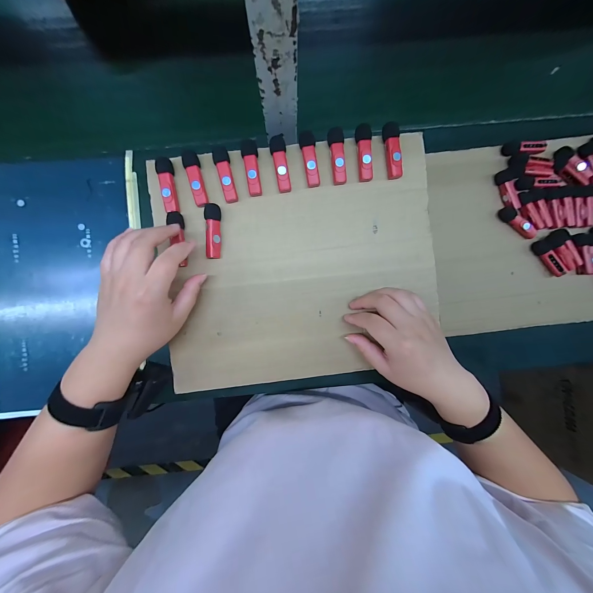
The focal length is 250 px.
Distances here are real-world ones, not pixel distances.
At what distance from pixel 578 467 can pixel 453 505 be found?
1013 mm

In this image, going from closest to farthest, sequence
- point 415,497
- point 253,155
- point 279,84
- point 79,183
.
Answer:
point 415,497 → point 279,84 → point 253,155 → point 79,183

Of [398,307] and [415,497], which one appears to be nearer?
[415,497]

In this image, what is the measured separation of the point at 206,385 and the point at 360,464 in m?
0.201

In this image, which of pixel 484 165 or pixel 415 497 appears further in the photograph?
pixel 484 165

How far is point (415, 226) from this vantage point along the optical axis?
12.57 inches

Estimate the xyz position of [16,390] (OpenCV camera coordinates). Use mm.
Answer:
(-445, 149, 397)

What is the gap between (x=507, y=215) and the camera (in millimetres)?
393

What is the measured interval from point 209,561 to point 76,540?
0.143 meters

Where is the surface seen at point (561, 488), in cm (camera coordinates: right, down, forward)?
(28.5, 20.6, 26.8)

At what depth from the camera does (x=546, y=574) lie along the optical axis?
16.3 centimetres

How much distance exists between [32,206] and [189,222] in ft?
0.975

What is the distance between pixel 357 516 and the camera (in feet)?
0.590

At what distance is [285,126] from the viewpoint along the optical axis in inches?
12.49

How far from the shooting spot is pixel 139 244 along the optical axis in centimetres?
24.3

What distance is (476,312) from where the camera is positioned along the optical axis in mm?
478

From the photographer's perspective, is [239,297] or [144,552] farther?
[239,297]

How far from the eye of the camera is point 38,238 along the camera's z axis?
39.4cm

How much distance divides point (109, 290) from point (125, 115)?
0.372 m

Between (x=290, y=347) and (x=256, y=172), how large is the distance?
0.220 m

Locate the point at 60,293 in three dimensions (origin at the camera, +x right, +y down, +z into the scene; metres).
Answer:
(-0.372, -0.005, 0.393)

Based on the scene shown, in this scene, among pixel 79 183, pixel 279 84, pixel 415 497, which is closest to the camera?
pixel 415 497

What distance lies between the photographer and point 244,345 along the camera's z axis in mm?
321
